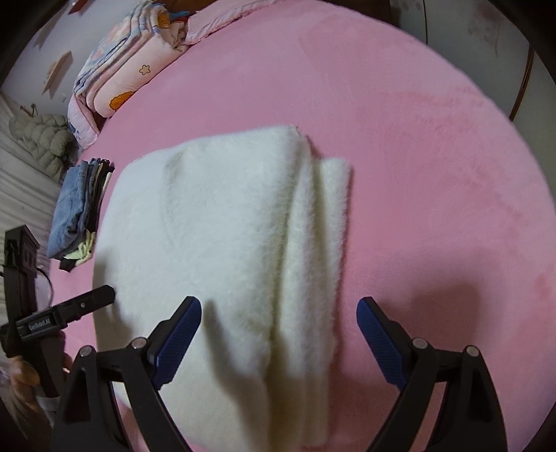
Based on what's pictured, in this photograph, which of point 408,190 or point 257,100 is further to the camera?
point 257,100

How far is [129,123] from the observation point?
21.40 inches

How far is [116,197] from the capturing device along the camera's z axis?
8.83 inches

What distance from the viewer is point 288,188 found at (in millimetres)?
148

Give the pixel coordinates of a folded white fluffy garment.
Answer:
[226, 226]

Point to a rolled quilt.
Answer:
[122, 76]

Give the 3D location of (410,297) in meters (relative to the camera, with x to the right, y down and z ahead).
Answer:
(0.089, 0.040, 0.120)

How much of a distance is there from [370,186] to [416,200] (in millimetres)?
39

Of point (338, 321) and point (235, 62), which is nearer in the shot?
point (338, 321)

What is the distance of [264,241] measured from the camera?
0.135 m

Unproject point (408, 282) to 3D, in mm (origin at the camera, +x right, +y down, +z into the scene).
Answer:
(88, 30, 124)

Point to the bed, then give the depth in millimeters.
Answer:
[434, 156], 141 millimeters

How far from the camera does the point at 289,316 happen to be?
0.390 feet

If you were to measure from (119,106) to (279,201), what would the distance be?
1345mm

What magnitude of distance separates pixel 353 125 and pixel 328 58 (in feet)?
0.599

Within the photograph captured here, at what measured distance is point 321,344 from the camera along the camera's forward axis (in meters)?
0.123

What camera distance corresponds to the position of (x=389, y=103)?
17.7cm

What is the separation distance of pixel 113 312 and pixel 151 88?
37.31 inches

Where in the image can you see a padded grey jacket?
(42, 139)

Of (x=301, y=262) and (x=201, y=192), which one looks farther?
(x=201, y=192)

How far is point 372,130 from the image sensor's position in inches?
6.84
